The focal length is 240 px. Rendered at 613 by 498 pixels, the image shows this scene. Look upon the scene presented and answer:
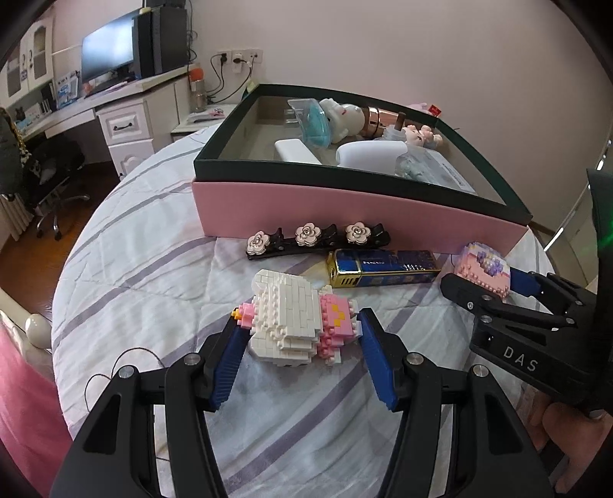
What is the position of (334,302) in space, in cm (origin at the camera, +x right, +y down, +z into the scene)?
(1.6, 2.4, 10.9)

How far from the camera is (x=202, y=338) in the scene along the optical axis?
10.9 centimetres

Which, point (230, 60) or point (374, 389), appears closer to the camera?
point (374, 389)

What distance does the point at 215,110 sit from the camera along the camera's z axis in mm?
986

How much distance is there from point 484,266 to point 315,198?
0.14 metres

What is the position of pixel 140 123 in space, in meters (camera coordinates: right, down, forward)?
(-0.661, -0.527, 0.696)

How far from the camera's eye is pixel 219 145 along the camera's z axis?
0.493 feet

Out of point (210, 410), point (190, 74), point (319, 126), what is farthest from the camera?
point (190, 74)

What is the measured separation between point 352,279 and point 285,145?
108mm

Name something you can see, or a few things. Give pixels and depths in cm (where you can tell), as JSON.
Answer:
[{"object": "black wheeled office chair", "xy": [53, 168]}, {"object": "black flat monitor", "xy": [109, 53]}, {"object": "white drawer desk", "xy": [127, 114], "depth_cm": 64.7}]

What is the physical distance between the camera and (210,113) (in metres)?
0.93

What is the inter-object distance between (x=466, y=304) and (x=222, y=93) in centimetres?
142.9

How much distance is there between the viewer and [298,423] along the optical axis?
0.288 feet

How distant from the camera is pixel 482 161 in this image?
20.1cm

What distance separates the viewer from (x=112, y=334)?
0.10 metres

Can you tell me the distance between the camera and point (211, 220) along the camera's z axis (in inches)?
5.68

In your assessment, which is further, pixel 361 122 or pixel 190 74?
pixel 190 74
